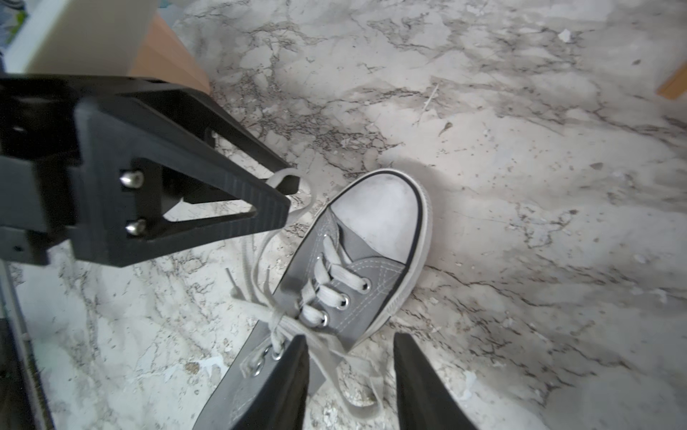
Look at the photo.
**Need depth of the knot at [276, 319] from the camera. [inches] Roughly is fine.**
Around 6 inches.

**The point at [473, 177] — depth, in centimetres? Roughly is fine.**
Approximately 19 centimetres.

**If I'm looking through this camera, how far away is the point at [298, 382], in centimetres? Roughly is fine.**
I'd say 8 centimetres.

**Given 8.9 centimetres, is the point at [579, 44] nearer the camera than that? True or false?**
false

